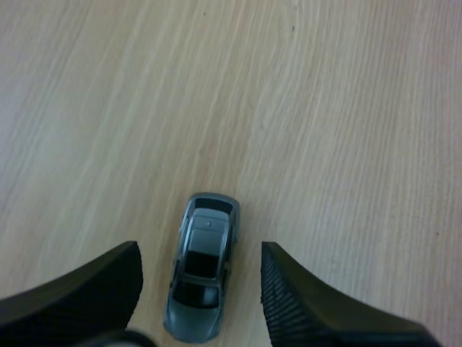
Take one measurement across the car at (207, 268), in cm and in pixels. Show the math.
Real size: about 2.5 cm
Opposite edges: (174, 262), (230, 273)
Apparent size = sqrt((230 - 174)^2 + (273 - 262)^2) = 57 px
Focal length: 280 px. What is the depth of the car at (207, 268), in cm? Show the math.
Distance from the camera = focal length * real size / apparent size = 280 * 2.5 / 57 = 12.3 cm
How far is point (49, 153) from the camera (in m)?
0.141
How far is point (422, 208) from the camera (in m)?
0.157
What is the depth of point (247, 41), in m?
0.161
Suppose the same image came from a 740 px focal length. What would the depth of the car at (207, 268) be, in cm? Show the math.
Distance from the camera = focal length * real size / apparent size = 740 * 2.5 / 57 = 32.5 cm
